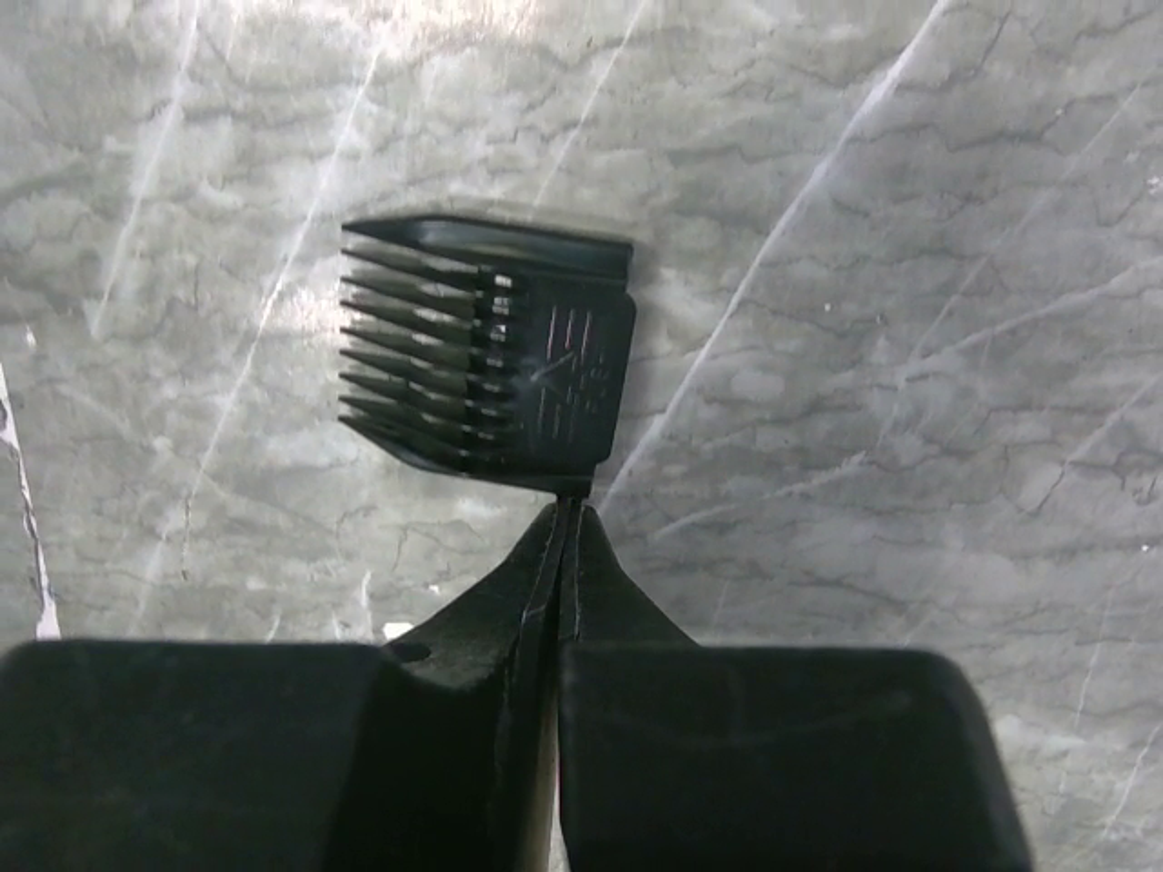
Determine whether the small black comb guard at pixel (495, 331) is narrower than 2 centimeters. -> no
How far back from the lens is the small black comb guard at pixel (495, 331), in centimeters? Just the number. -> 12.6
